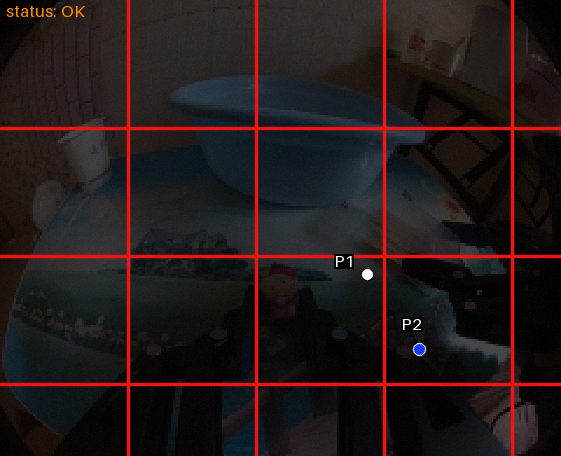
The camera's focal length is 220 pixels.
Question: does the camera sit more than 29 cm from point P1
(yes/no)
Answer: No

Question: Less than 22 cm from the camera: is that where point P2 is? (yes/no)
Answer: Yes

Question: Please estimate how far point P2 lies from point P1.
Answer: About 7.0 cm apart.

